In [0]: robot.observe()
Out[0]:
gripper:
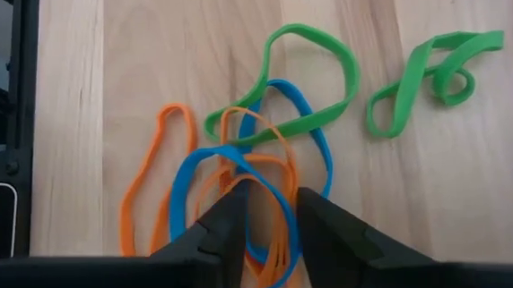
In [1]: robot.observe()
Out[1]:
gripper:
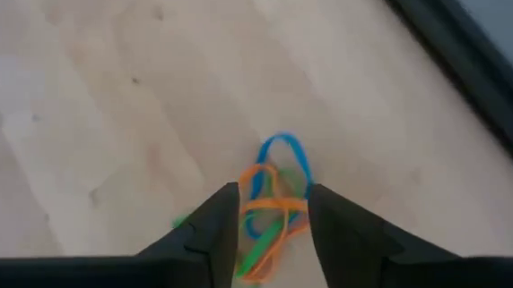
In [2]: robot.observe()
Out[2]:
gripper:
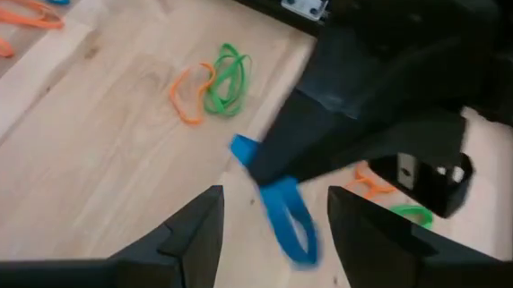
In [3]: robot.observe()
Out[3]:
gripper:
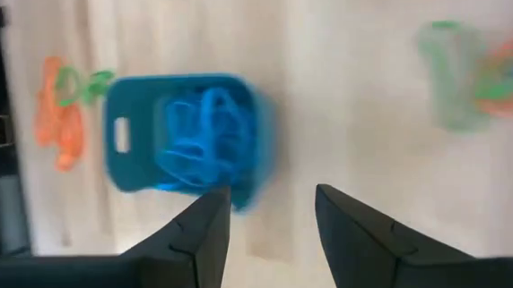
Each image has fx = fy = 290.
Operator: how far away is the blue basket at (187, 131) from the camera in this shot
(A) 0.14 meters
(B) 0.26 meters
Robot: (B) 0.26 meters
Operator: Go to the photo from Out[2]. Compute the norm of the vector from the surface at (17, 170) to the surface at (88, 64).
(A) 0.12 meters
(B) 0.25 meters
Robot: (A) 0.12 meters
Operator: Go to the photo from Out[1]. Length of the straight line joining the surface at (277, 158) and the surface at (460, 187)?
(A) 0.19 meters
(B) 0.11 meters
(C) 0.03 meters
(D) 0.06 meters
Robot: (B) 0.11 meters
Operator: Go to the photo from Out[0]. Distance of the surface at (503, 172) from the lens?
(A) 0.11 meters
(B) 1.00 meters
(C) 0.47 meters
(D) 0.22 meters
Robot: (A) 0.11 meters
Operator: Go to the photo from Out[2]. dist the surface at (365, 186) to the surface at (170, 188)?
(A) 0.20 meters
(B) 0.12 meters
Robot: (A) 0.20 meters
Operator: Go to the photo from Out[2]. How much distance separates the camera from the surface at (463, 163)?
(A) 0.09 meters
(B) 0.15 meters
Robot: (B) 0.15 meters
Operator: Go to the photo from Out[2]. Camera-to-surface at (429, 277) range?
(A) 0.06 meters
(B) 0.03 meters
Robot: (A) 0.06 meters
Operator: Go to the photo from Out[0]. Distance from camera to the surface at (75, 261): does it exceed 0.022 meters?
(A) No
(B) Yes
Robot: (B) Yes
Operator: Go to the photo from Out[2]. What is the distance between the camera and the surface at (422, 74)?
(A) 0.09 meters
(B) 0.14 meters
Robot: (A) 0.09 meters
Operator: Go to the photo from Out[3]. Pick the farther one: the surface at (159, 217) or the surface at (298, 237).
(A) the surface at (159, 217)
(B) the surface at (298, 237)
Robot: (A) the surface at (159, 217)
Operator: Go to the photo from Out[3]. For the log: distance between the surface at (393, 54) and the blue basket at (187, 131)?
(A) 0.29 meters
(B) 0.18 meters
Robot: (B) 0.18 meters
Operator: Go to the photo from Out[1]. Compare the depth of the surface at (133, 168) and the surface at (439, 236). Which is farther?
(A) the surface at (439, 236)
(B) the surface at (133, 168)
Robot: (B) the surface at (133, 168)
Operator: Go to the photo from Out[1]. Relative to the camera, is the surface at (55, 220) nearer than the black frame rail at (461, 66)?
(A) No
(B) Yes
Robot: (A) No
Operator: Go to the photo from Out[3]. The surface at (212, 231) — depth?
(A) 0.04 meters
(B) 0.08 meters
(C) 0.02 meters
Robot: (B) 0.08 meters
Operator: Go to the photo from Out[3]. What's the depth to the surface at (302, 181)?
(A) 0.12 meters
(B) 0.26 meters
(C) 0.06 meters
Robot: (B) 0.26 meters
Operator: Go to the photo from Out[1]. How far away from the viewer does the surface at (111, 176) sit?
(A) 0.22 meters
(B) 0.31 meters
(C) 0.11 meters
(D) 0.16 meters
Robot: (A) 0.22 meters
